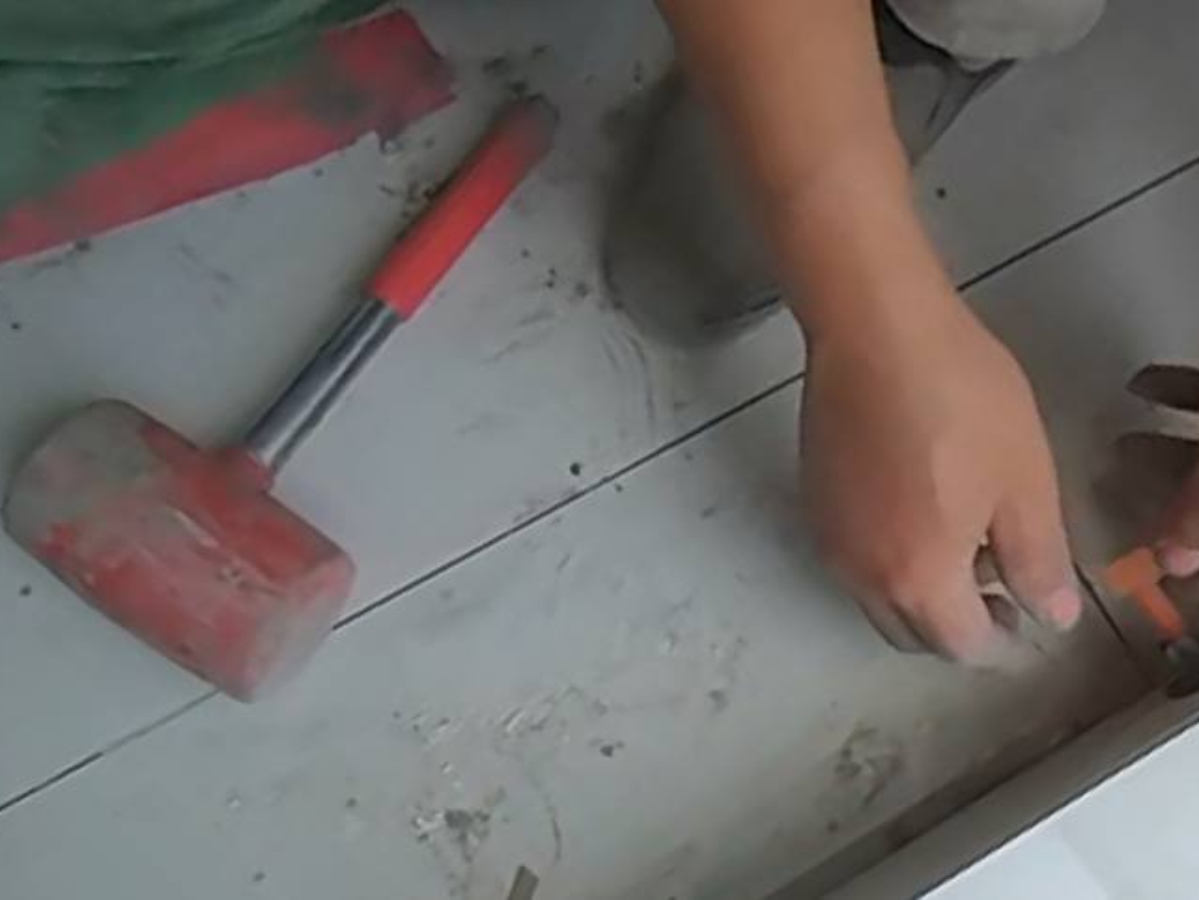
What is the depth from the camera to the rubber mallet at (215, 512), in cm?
51.2
